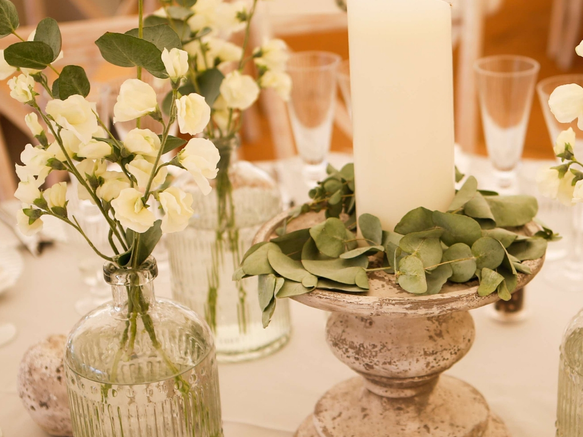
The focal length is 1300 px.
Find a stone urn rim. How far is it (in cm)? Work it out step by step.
Pixel: (402, 297)
Edge pixels: (254, 242), (526, 284)
Span in the image = sqrt((526 - 254)^2 + (284 - 242)^2) = 275 px
Actual span: about 17.6 cm
Distance = focal length * actual span / span in the image = 1300 * 17.6 / 275 = 83.2 cm
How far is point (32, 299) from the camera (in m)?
1.209
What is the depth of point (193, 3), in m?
1.034
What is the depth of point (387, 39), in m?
0.852
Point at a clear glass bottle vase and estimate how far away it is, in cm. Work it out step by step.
Pixel: (223, 255)
Edge pixels: (221, 140), (235, 361)
Span in the image = sqrt((235 - 221)^2 + (361 - 140)^2) = 221 px
Actual span: about 18.6 cm
Distance = focal length * actual span / span in the image = 1300 * 18.6 / 221 = 109.4 cm
